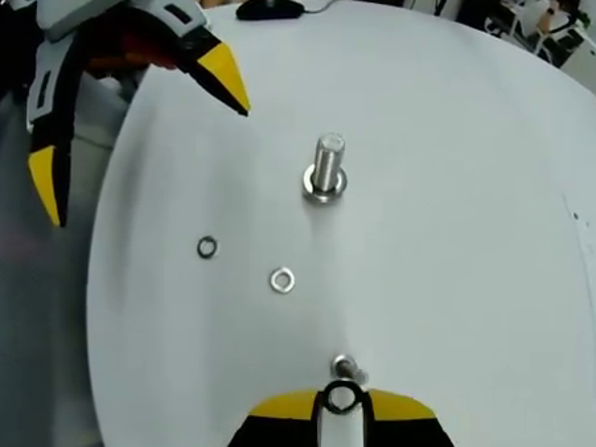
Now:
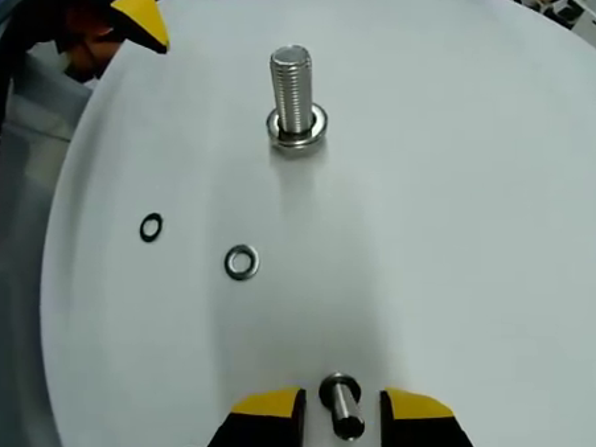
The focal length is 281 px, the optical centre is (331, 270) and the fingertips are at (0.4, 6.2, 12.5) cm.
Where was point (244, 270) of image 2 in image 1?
[284, 287]
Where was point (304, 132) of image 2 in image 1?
[331, 190]
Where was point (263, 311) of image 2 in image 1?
[298, 321]
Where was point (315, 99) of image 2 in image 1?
[341, 166]
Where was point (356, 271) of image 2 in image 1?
[362, 294]
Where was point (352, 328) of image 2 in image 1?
[361, 339]
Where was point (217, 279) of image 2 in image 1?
[262, 293]
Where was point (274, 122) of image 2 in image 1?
[307, 176]
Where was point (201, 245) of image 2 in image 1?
[248, 264]
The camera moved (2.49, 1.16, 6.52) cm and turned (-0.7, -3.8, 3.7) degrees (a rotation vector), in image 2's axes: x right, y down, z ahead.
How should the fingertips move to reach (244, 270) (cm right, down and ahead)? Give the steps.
Same point in image 1: (284, 287)
Lens distortion: small
Corrected for the turn = (284, 287) rotated by (0.7, 3.8, -3.7) degrees = (304, 286)
Shift in x = 304 - 244 = 60 px
Pixels from centre = 304 - 331 = -27 px
Depth = (focal length * move right - pixels from centre * move ahead) / shift = (281 * 2.49 - (-27) * 6.52) / 60 = (699.69 - (-176.04)) / 60 = 875.73 / 60 = 14.6 cm
Right of the camera = (x - centre x) * depth / focal length = (244 - 331) * 14.6 / 281 = -4.5 cm
Down from the camera = (y - centre y) * depth / focal length = (270 - 270) * 14.6 / 281 = 0.0 cm
From the fingertips = (right, down, depth) - fingertips = (-4.5, 0.0, 14.6) - (0.4, 6.2, 12.5) = (-4.9, -6.2, 2.1) cm
Between the fingers? no
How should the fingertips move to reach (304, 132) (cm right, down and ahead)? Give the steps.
Same point in image 1: (331, 190)
Lens distortion: too large to triangulate
Depth: about 14.4 cm
Right of the camera: about -1.5 cm
Down from the camera: about -7.7 cm
From the fingertips = (right, down, depth) - fingertips = (-1.5, -7.7, 14.4) - (0.4, 6.2, 12.5) = (-1.9, -13.9, 1.9) cm
Between the fingers? no
